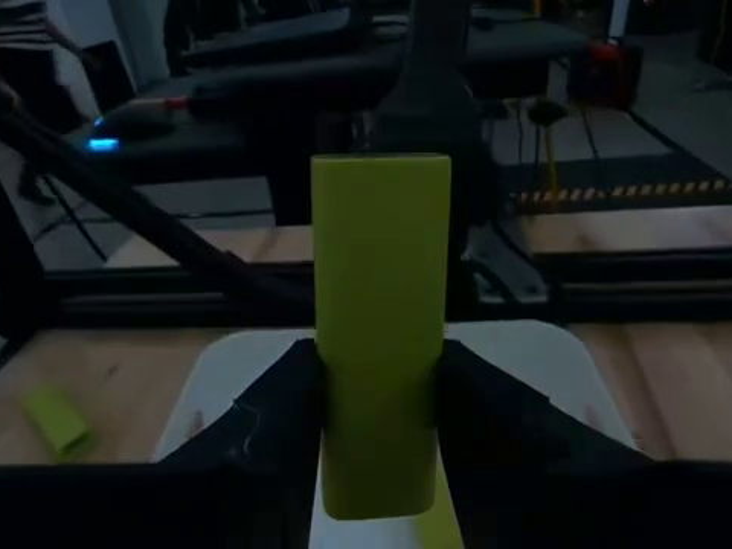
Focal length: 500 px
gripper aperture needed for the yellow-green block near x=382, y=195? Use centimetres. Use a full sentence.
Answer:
The yellow-green block near x=382, y=195 is approximately 2.4 centimetres in width.
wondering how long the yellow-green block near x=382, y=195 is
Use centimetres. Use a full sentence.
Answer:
From one end to the other, the yellow-green block near x=382, y=195 is roughly 7.2 centimetres.
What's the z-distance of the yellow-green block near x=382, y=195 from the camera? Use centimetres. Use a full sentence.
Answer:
The depth of the yellow-green block near x=382, y=195 is 8.9 centimetres.
